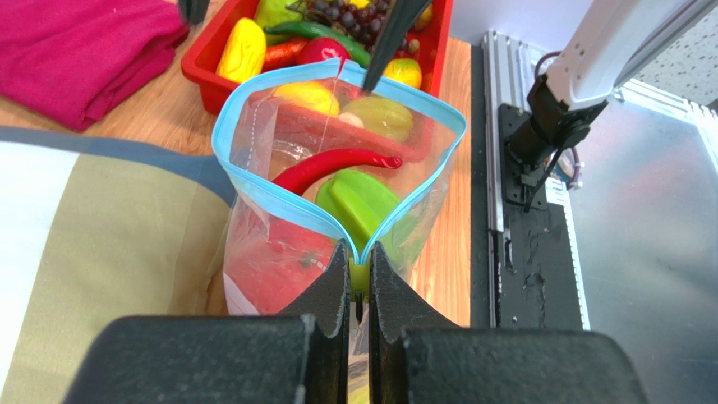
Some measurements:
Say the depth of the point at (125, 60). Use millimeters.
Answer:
410
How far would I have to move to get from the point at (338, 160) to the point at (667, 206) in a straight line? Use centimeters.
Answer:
65.1
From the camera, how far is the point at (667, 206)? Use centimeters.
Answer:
62.3
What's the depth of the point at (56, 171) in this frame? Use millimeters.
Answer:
248
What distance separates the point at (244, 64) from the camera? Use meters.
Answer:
0.438
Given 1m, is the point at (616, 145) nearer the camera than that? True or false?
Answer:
true
